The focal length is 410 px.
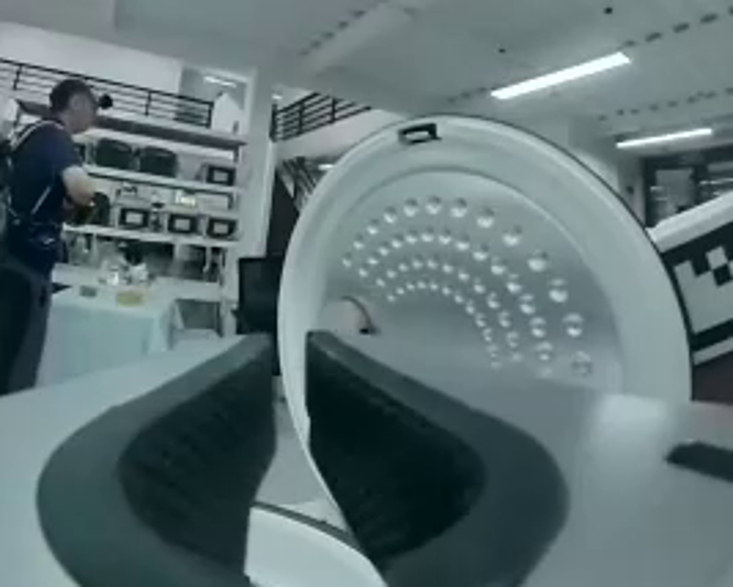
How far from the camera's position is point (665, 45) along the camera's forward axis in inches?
110.20

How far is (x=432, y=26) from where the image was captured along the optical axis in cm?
276.0

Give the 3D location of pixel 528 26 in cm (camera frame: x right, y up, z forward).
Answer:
(135.9, 195.4, 271.5)

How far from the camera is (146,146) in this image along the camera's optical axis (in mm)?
2636

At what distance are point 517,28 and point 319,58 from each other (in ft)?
5.713

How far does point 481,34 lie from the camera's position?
9.441 feet

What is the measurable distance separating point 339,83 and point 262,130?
1.010 m

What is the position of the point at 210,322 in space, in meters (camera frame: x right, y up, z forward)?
(-1.349, -0.302, 3.591)

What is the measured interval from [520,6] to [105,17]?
10.787ft

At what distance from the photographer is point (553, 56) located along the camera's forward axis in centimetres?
321.1

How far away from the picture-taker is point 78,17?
2.262 metres

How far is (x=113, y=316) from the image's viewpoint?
193.0 centimetres

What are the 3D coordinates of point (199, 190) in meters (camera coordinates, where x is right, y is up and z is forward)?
(-1.293, 0.748, 2.974)

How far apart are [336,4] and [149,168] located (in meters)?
1.884

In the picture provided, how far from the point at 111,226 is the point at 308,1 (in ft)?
7.327

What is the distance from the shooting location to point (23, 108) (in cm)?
218.0

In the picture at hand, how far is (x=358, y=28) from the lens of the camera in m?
2.745
